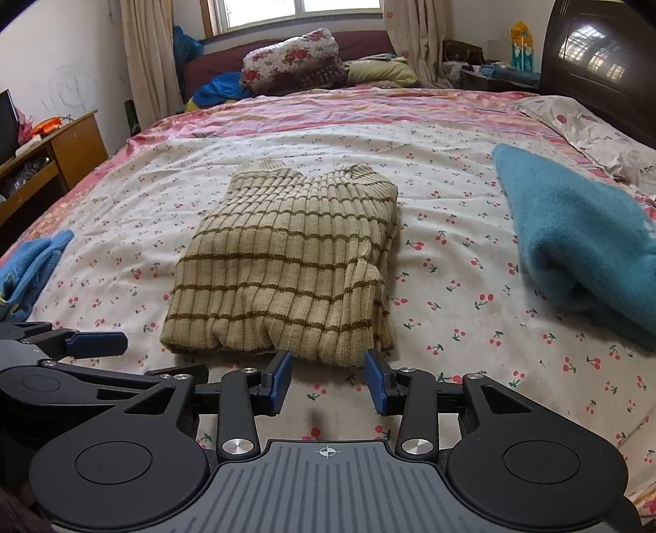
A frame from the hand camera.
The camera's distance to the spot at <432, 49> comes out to 1599 mm.
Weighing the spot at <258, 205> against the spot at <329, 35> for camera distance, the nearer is the spot at <258, 205>.
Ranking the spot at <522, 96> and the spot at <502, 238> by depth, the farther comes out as the spot at <522, 96>.
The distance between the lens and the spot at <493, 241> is 292 mm.
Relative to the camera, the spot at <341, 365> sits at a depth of 192 mm.
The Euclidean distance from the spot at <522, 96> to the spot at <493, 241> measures 1210 mm.
